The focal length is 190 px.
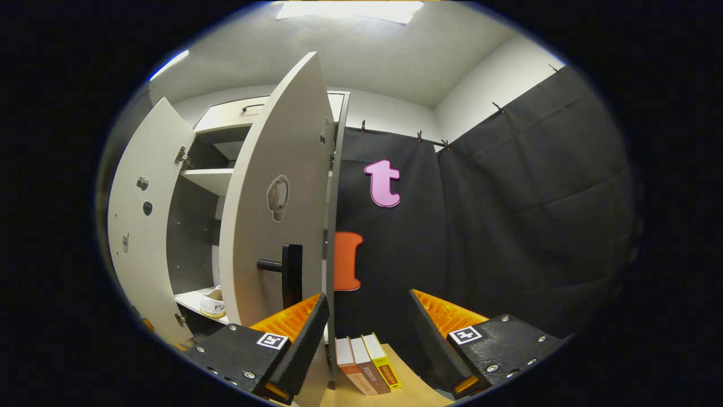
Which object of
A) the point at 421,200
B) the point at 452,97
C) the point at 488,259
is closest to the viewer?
the point at 488,259

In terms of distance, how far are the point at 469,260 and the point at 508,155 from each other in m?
0.59

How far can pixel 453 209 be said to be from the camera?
34.72 inches

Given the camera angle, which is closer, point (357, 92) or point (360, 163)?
point (360, 163)

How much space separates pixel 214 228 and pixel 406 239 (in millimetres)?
851

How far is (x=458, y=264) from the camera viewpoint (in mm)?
767

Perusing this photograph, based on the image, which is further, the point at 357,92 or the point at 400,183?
the point at 357,92

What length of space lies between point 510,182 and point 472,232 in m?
0.32

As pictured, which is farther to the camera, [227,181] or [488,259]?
[488,259]

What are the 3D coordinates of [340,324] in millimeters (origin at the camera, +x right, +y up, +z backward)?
(-103, -609, -671)

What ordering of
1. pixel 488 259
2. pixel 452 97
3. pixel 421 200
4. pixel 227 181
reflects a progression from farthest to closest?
pixel 452 97 > pixel 421 200 > pixel 488 259 > pixel 227 181

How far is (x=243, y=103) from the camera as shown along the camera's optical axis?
397 millimetres

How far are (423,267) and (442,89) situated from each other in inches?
83.58

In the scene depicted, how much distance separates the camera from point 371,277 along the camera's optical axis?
75.2 cm

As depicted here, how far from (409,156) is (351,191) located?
1.411 ft

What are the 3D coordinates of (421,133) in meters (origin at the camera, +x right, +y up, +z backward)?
(0.395, 0.572, -1.082)

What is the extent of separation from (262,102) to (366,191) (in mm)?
632

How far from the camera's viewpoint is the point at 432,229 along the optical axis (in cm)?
85.3

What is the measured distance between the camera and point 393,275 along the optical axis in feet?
2.50

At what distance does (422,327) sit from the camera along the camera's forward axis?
3.50 inches

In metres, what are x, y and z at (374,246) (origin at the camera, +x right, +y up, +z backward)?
(0.055, -0.198, -0.795)

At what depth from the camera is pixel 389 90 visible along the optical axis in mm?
1720

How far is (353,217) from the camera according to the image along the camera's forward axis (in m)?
0.83
